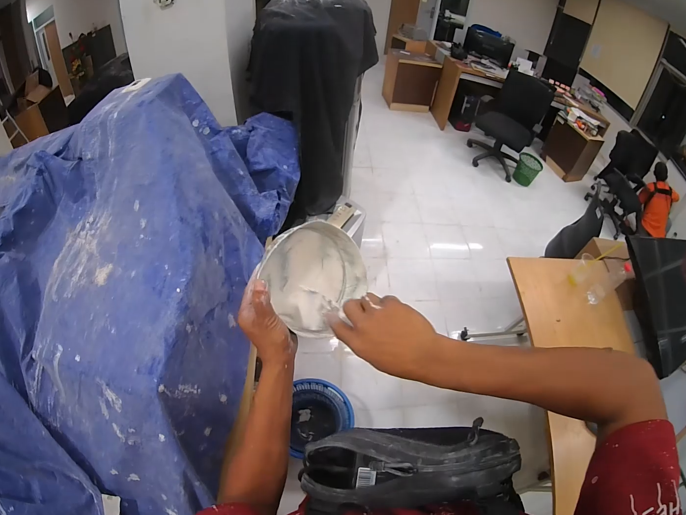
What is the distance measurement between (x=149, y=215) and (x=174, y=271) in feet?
0.482

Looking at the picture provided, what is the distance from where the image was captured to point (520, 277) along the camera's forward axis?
0.906 m

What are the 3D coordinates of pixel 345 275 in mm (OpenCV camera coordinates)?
(4, 30, 518)

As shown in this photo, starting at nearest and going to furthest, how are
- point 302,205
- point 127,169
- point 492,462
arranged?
1. point 492,462
2. point 127,169
3. point 302,205

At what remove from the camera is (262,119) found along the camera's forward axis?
41.69 inches

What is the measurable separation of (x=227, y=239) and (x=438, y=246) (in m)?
1.543

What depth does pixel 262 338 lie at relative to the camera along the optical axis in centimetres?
37.8

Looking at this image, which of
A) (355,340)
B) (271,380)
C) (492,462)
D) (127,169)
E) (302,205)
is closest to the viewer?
(492,462)

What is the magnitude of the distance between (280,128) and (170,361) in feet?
3.069

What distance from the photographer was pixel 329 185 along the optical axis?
1289 millimetres

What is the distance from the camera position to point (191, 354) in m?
0.483

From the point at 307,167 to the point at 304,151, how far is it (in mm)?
67

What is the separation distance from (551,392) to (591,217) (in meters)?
1.625

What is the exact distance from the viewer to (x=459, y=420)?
1.321 m

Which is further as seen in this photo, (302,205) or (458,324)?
(458,324)

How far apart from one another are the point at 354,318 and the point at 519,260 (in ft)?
2.742

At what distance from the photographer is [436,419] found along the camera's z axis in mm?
1332

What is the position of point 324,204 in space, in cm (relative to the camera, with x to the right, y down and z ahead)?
(-8.1, -23.3, 131.2)

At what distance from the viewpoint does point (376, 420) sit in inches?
51.30

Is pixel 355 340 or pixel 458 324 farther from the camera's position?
pixel 458 324

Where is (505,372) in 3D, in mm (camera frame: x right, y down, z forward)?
(154, 110, 244)

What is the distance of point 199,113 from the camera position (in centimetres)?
76.1

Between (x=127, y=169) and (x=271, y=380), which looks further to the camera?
(x=127, y=169)
